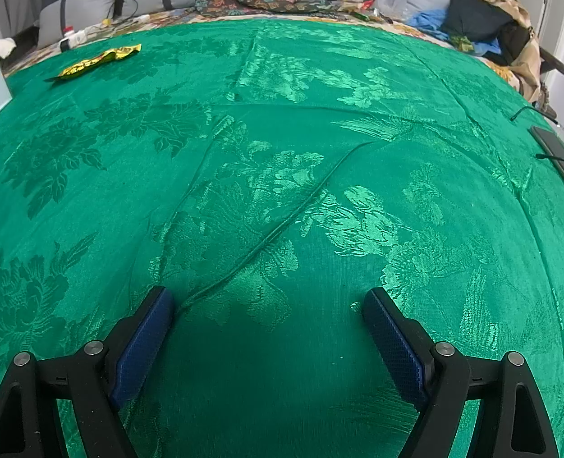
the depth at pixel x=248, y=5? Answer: 28.7in.
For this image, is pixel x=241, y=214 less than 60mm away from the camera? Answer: No.
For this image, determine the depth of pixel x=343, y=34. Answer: 14.4in.
